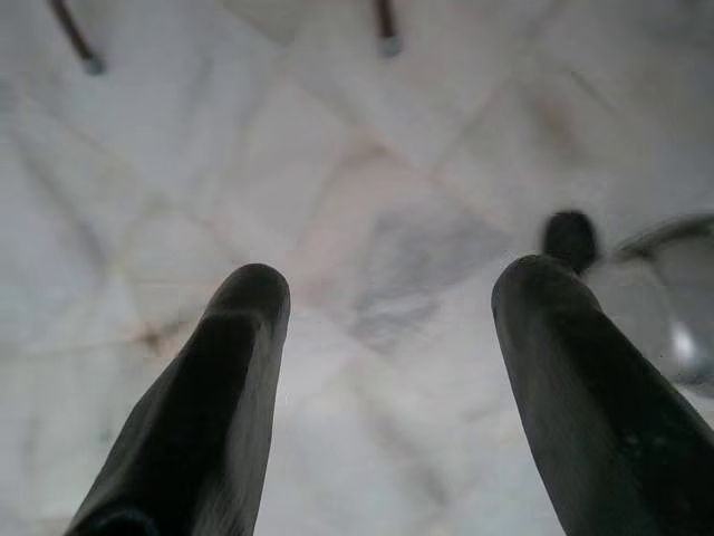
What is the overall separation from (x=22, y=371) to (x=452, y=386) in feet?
2.49

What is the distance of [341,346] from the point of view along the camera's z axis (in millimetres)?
648

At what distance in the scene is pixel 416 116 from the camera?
1.940 feet

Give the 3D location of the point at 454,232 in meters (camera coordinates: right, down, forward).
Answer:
(0.122, -0.046, 0.601)

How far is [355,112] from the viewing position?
0.60 m

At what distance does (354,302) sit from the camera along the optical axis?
25.04 inches

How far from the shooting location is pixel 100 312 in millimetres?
760

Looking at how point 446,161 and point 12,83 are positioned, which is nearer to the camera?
point 446,161

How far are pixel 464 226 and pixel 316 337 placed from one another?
0.851 feet

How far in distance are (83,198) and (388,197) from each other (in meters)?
0.53

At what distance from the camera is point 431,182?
0.60m

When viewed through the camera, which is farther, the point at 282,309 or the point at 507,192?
the point at 507,192

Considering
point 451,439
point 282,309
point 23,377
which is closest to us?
point 282,309

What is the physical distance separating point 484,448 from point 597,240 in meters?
0.32

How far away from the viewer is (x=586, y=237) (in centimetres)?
55.5

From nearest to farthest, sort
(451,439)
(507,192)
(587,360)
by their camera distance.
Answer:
(587,360) → (507,192) → (451,439)

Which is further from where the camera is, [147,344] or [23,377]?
[23,377]

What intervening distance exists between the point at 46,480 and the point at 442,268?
81.1cm

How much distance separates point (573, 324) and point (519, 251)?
1.794 feet

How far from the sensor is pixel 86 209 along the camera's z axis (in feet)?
2.50

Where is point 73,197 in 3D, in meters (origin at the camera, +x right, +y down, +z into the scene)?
(-0.493, -0.121, 0.770)

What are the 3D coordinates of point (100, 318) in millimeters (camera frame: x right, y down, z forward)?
(-440, 86, 761)

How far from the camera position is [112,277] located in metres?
0.75
